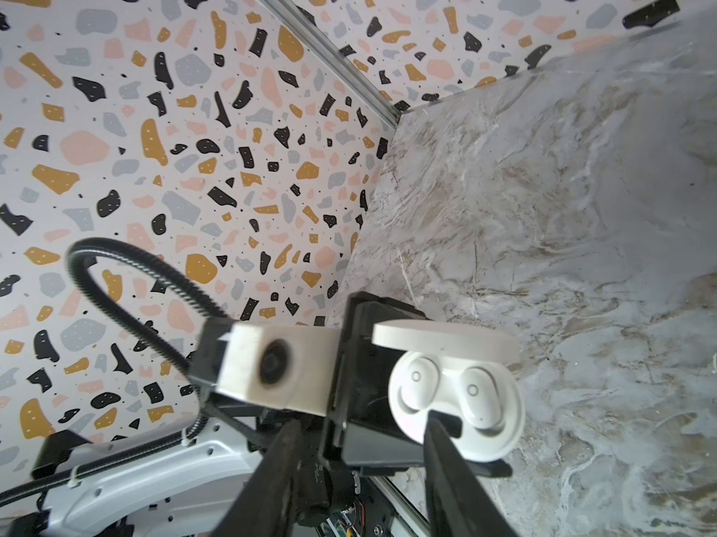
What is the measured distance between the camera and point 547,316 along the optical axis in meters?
0.40

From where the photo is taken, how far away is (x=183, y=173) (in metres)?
0.60

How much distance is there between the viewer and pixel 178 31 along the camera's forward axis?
56.3 cm

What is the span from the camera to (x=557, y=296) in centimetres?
39.5

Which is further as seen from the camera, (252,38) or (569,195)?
(252,38)

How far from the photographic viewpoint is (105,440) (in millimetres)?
592

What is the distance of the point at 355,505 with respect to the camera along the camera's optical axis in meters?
0.51

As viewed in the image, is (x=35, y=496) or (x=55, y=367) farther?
(x=55, y=367)

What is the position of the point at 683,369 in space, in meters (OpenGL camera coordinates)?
(0.322, -0.093, -0.293)

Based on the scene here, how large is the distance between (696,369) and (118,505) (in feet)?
1.84

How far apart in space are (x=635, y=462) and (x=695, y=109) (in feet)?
1.25

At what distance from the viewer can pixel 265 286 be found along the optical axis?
0.73 meters

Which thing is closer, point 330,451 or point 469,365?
point 469,365

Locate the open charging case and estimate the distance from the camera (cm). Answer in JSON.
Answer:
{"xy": [507, 432], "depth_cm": 11.6}

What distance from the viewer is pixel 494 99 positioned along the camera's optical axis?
23.03 inches

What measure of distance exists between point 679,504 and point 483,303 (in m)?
0.27

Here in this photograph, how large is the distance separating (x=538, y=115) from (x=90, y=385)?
91.9cm

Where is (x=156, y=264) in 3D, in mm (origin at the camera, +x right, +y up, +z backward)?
(-112, 2, -168)
